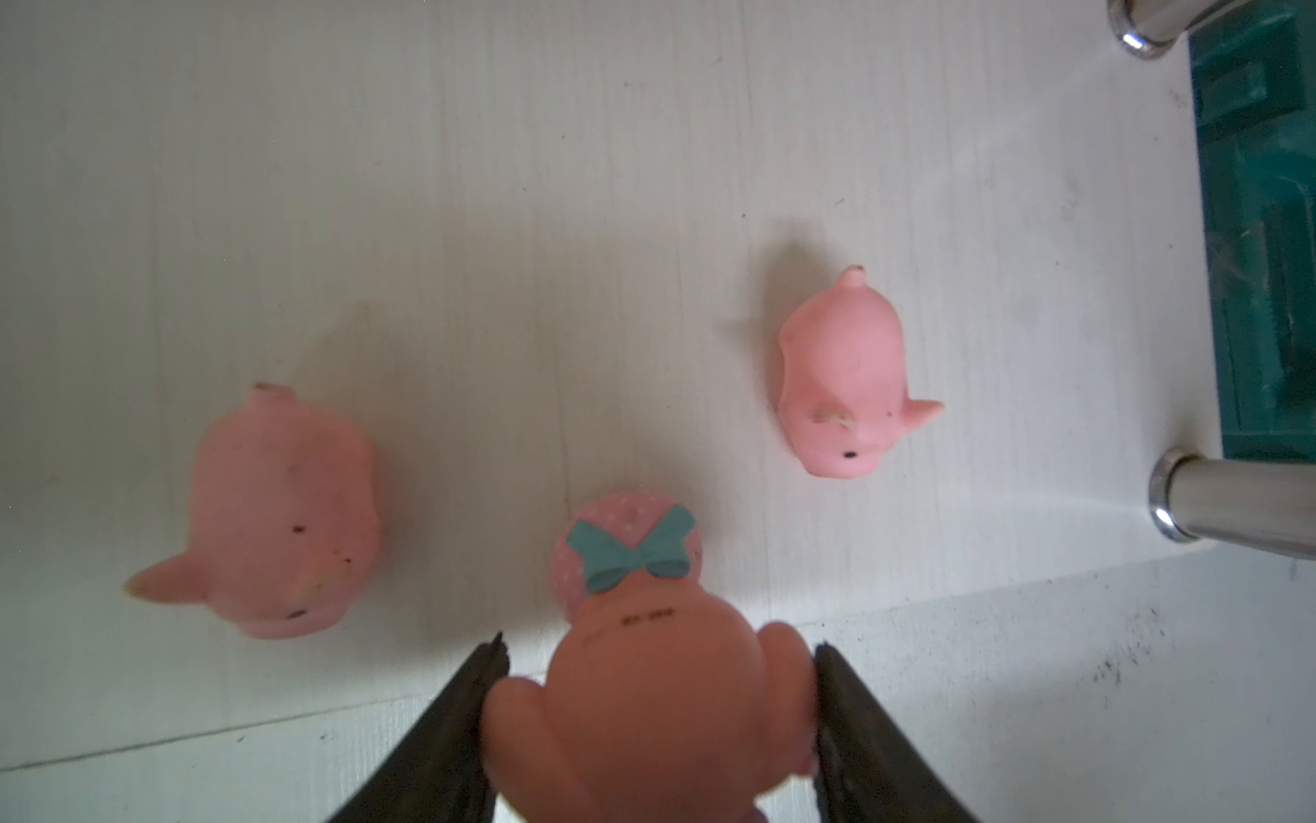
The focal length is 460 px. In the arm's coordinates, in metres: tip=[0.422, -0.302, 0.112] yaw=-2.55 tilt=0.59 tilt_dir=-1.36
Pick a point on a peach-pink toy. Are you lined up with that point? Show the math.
Peach-pink toy: at (276, 561)
Spot straight below the gripper: (656, 669)
Error right in the image ~ -0.071 m
Error up in the image ~ 0.024 m
Image right, in the arm's axes = (cos(yaw), sin(yaw)) = (cos(-2.55), sin(-2.55)) = (-0.830, -0.558)
Image up, in the arm's axes = (-sin(yaw), cos(yaw)) = (0.558, -0.830)
Move = error right * image right + error up * image up = -0.071 * (-0.830, -0.558) + 0.024 * (0.558, -0.830) = (0.072, 0.020) m
Target = tip + move = (0.422, -0.302) + (0.072, 0.020) = (0.494, -0.282) m
Length of the move = sqrt(0.072**2 + 0.020**2) = 0.075 m
Lined up (within 0.02 m)? 0.075 >= 0.02, so no
